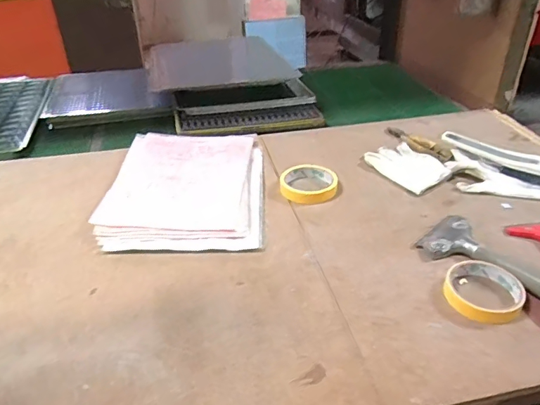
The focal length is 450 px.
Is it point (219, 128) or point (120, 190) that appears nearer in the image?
point (120, 190)

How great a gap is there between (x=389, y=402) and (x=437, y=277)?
0.20 meters

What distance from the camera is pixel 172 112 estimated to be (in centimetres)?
105.9

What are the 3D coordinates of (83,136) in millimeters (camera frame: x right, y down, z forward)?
(-427, -150, 1019)

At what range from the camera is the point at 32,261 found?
1.980ft

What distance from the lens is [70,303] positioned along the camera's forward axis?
54.5 cm

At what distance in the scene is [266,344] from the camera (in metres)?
0.49

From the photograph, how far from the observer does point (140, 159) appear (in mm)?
812

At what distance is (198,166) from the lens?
0.80 metres

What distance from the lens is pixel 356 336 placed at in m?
0.50

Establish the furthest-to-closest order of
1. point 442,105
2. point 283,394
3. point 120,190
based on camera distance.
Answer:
1. point 442,105
2. point 120,190
3. point 283,394

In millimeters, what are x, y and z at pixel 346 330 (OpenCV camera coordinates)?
(88, 145, 506)

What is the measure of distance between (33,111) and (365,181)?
864mm

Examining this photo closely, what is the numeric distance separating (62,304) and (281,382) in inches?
11.29

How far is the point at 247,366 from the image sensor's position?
0.47m

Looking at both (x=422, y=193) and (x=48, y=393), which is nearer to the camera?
(x=48, y=393)

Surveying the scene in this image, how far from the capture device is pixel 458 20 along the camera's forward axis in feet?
3.67

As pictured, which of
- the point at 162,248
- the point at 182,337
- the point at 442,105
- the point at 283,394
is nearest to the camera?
the point at 283,394

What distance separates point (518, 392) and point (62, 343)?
1.583ft

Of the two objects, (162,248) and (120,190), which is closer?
(162,248)

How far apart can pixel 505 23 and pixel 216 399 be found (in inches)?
37.50

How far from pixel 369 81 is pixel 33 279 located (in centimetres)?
102.5

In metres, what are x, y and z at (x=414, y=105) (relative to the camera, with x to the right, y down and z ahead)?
(0.379, -0.254, 1.168)
